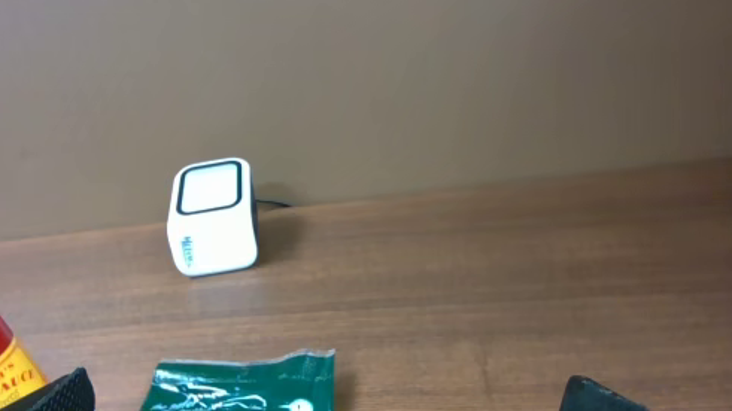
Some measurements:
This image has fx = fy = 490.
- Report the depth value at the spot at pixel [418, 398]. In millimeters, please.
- I'd estimate 323 mm.
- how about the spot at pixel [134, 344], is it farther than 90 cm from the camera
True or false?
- false
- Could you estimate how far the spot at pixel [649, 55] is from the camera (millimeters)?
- I'd say 556 mm.
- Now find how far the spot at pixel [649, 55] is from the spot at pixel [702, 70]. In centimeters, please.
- I'd say 6.3 cm.
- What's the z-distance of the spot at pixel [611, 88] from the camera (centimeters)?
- 57.2 cm from the camera.
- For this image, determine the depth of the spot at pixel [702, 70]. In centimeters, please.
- The camera is 56.4 cm from the spot at pixel [702, 70].
